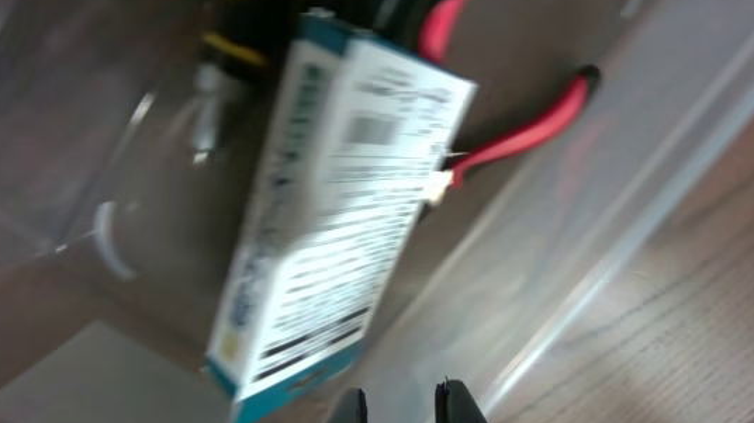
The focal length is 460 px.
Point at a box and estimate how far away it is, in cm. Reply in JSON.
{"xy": [372, 104], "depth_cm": 13.7}
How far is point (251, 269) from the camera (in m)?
0.151
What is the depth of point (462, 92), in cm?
17.7
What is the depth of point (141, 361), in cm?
20.8
